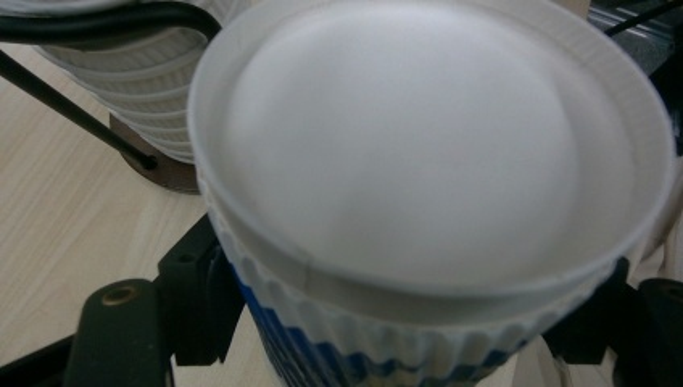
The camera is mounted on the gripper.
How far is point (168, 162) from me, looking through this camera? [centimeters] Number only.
20.3
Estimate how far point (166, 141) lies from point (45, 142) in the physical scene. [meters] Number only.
0.099
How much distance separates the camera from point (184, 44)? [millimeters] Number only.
117
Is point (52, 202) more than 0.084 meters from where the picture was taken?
yep
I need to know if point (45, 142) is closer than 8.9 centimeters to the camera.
nope
